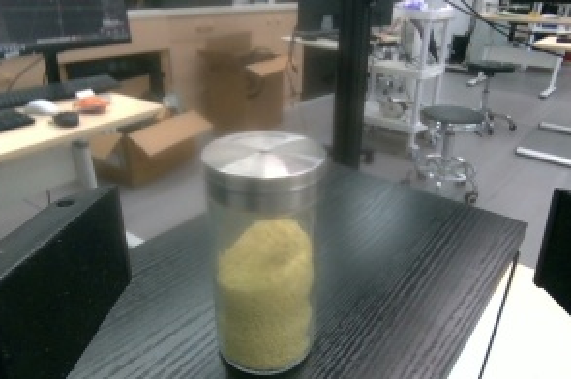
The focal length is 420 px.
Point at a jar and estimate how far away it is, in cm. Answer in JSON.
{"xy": [264, 167], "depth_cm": 15.2}
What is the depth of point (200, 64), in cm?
281.6
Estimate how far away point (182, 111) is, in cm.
247.1
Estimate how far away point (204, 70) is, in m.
2.81
